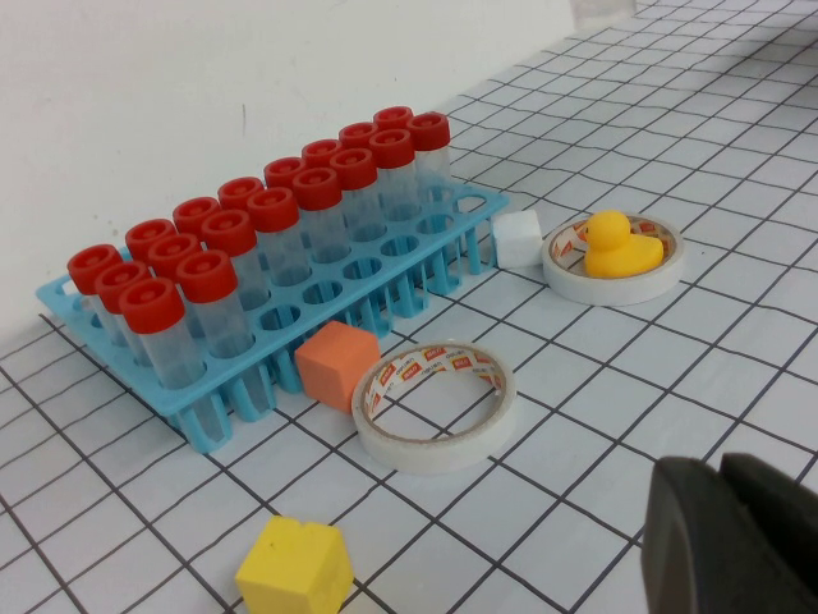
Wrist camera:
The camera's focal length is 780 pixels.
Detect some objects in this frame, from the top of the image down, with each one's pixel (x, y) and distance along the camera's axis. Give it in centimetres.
1. red capped tube: [389, 118], 54.5 cm
2. red capped tube: [430, 132], 51.5 cm
3. red capped tube: [393, 150], 49.9 cm
4. red capped tube: [318, 154], 50.3 cm
5. red capped tube: [355, 169], 48.3 cm
6. red capped tube: [283, 172], 49.6 cm
7. red capped tube: [317, 191], 46.7 cm
8. red capped tube: [234, 195], 47.1 cm
9. red capped tube: [274, 215], 45.2 cm
10. red capped tube: [188, 218], 45.2 cm
11. red capped tube: [233, 233], 43.2 cm
12. white cube: [518, 238], 54.3 cm
13. red capped tube: [139, 238], 44.4 cm
14. yellow rubber duck: [614, 251], 50.6 cm
15. white tape roll: [563, 251], 54.9 cm
16. blue test tube rack: [394, 274], 48.2 cm
17. red capped tube: [154, 310], 38.4 cm
18. orange cube: [330, 363], 44.1 cm
19. white tape roll: [465, 449], 39.9 cm
20. yellow cube: [293, 567], 32.5 cm

